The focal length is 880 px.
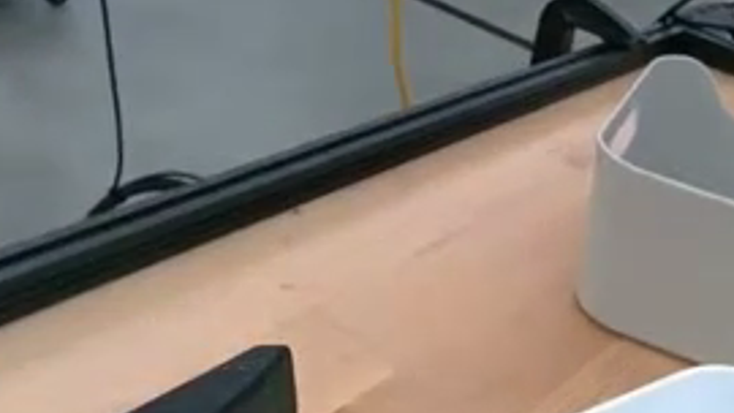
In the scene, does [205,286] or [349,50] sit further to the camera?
[349,50]

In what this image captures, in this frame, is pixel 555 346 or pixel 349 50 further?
pixel 349 50

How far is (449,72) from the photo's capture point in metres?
2.774

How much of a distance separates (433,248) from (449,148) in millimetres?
102

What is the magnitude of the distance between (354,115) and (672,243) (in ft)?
6.988

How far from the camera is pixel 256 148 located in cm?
224.1

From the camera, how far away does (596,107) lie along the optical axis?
0.564 metres

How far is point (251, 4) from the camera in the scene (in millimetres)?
3055

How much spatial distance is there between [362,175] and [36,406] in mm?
202

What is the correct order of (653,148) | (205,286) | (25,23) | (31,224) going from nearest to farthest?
(205,286)
(653,148)
(31,224)
(25,23)

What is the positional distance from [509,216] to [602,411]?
0.231 meters

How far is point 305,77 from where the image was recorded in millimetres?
2619

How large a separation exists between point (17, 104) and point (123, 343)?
2.132 m

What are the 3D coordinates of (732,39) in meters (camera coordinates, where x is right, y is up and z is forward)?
(0.286, 0.131, 0.657)

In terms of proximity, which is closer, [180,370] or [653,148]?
[180,370]

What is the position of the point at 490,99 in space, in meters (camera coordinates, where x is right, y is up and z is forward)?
(0.076, 0.065, 0.529)

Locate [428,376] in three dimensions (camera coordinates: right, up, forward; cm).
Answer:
(2.5, -6.6, 34.0)

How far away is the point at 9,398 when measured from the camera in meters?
0.320

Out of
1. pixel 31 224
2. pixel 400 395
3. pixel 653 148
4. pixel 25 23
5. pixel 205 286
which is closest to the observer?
pixel 400 395

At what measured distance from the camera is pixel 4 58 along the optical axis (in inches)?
99.65

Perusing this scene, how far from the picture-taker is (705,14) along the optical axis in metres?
0.688

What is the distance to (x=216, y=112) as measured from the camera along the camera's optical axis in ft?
7.783

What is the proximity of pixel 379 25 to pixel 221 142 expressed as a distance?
0.972m
